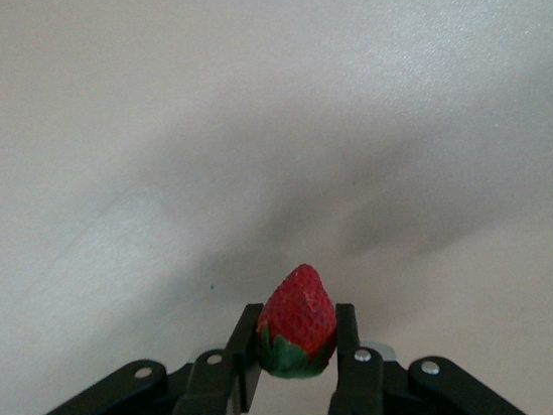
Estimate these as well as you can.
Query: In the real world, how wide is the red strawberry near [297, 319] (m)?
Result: About 0.029 meters.
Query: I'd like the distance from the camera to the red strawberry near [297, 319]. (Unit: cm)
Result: About 13.3 centimeters.
